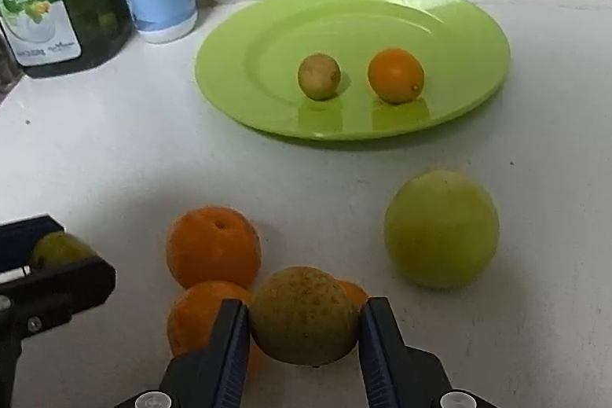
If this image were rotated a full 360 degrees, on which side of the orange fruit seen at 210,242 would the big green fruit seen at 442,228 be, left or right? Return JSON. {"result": "right"}
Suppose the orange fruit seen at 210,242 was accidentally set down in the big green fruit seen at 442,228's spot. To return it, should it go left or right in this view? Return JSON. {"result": "left"}
